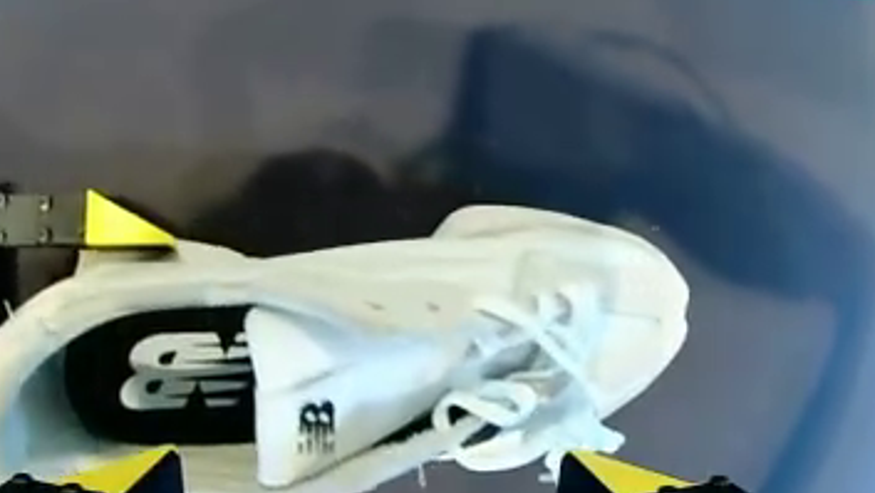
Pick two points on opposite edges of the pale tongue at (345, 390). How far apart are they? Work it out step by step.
Real size ≈ 5.4 cm
Edges: (256, 398), (447, 382)
Size in the image = √((447 - 256)² + (398 - 382)²) = 192 px
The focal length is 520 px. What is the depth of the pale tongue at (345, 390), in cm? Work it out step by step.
Depth = focal length · real size / size in the image = 520 · 5.4 / 192 = 14.6 cm
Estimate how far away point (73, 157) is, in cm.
20.5
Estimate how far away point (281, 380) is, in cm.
13.6
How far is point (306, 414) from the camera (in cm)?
13.8
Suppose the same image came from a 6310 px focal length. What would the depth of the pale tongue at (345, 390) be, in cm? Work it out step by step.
Depth = focal length · real size / size in the image = 6310 · 5.4 / 192 = 177.5 cm
